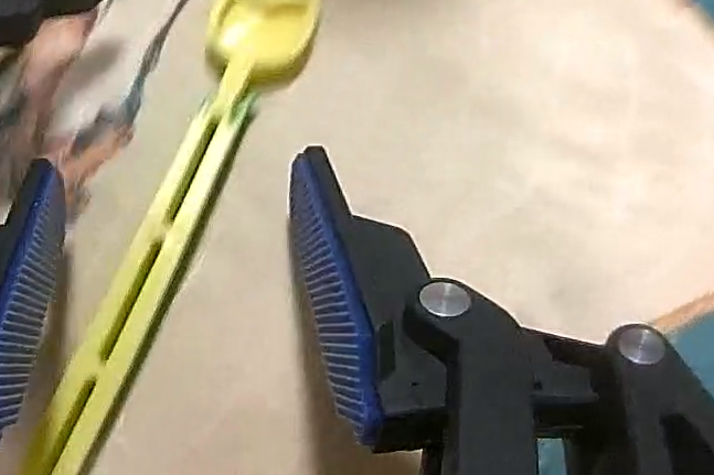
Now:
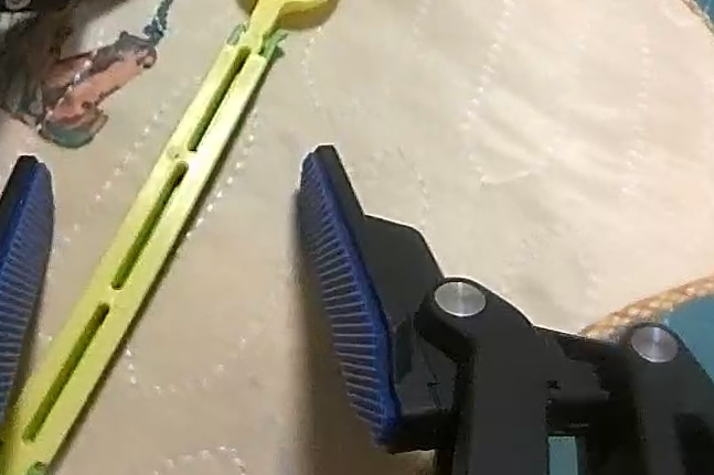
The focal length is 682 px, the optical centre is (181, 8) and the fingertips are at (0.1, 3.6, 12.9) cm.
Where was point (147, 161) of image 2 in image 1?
[127, 237]
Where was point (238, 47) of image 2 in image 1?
[209, 116]
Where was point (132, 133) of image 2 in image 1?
[113, 212]
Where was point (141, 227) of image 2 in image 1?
[124, 299]
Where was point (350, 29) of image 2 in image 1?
[322, 79]
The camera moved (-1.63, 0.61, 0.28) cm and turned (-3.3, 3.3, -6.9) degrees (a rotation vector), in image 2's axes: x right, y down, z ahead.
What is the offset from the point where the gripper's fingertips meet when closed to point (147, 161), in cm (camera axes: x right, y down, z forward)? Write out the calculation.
In image 1: (127, 237)
Lens distortion: small
With the camera's turn undone = (127, 237) rotated by (3.3, -3.3, 6.9) degrees = (64, 185)
Disparity in x = 64 - 147 = -83 px
Pixels from centre = 64 - 181 = -117 px
Depth = (focal length * move right - pixels from centre * move ahead) / disparity = (682 * (-1.63) - (-117) * 0.28) / (-83) = (-1111.66 - (-32.76)) / (-83) = -1078.9 / (-83) = 13.0 cm
Right of the camera = (x - centre x) * depth / focal length = (147 - 181) * 13.0 / 682 = -0.6 cm
Down from the camera = (y - centre y) * depth / focal length = (161 - 8) * 13.0 / 682 = 2.9 cm
Offset = (right, down, depth) - fingertips = (-0.6, 2.9, 13.0) - (0.1, 3.6, 12.9) = (-0.7, -0.7, 0.1) cm
Would the fingertips close on that exact spot? yes
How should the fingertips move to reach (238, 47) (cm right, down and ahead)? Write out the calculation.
In image 1: (209, 116)
Lens distortion: small
With the camera's turn undone = (209, 116) rotated by (3.3, -3.3, 6.9) degrees = (159, 76)
Disparity in x = 159 - 238 = -79 px
Pixels from centre = 159 - 181 = -22 px
Depth = (focal length * move right - pixels from centre * move ahead) / disparity = (682 * (-1.63) - (-22) * 0.28) / (-79) = (-1111.66 - (-6.16)) / (-79) = -1105.5 / (-79) = 14.0 cm
Right of the camera = (x - centre x) * depth / focal length = (238 - 181) * 14.0 / 682 = 1.2 cm
Down from the camera = (y - centre y) * depth / focal length = (47 - 8) * 14.0 / 682 = 0.8 cm
Offset = (right, down, depth) - fingertips = (1.2, 0.8, 14.0) - (0.1, 3.6, 12.9) = (1.1, -2.8, 1.1) cm
Would the fingertips close on that exact spot? no
